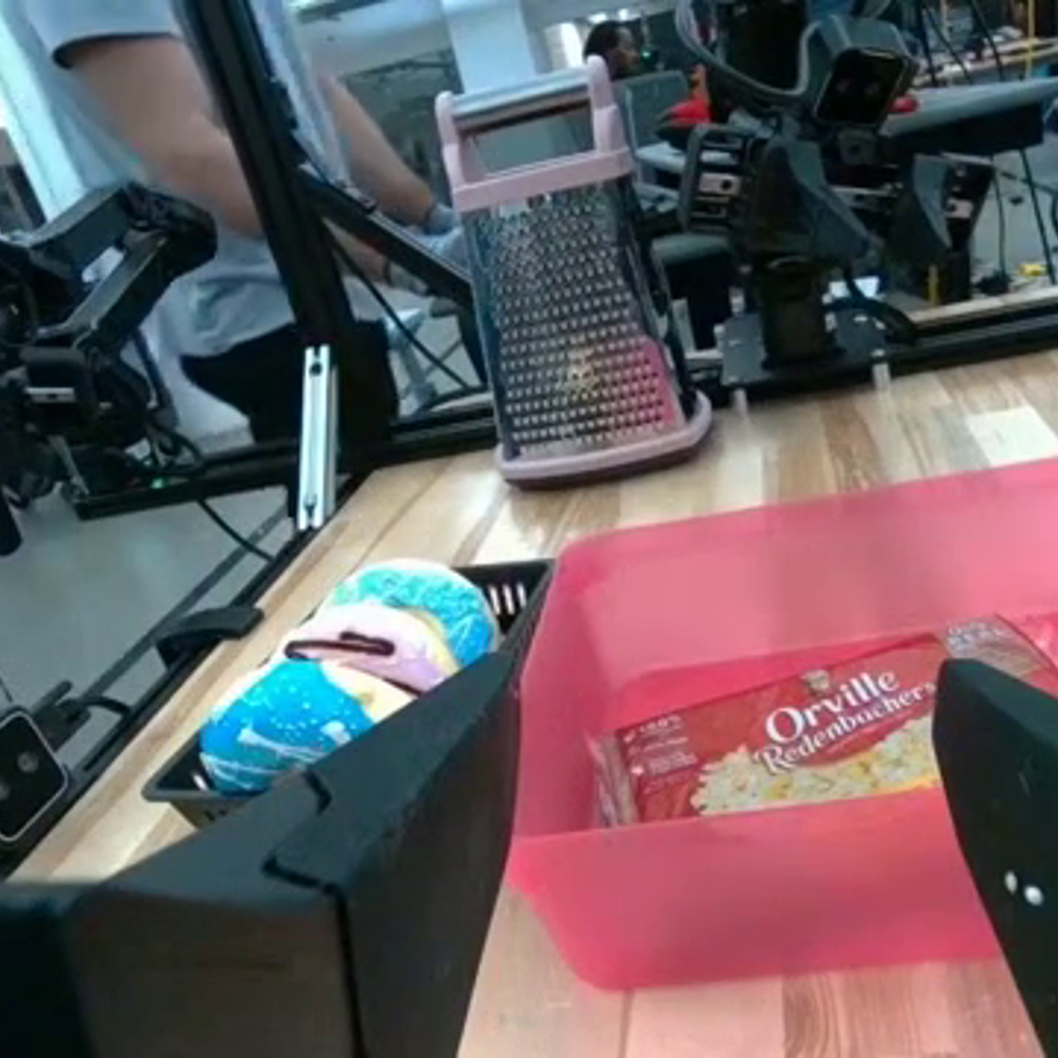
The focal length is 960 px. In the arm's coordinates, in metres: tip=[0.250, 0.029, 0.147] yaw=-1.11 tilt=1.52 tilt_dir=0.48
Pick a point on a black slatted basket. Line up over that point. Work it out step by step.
Black slatted basket: pixel (512, 583)
Where the gripper would land: below the image
Gap right in the image ≈ -0.096 m
Gap up in the image ≈ 0.291 m
Image right, in the arm's axes = (cos(yaw), sin(yaw)) = (cos(-1.11), sin(-1.11)) = (0.445, -0.896)
Image up, in the arm's axes = (-sin(yaw), cos(yaw)) = (0.896, 0.445)
Move = gap right · image right + gap up · image up = -0.096 · (0.445, -0.896) + 0.291 · (0.896, 0.445) = (0.218, 0.216) m
Goal = tip + move = (0.250, 0.029) + (0.218, 0.216) = (0.468, 0.245) m
Length of the move = √(0.218² + 0.216²) = 0.307 m
Lined up to begin with (within 0.02 m)? 0.307 ≥ 0.02, so no
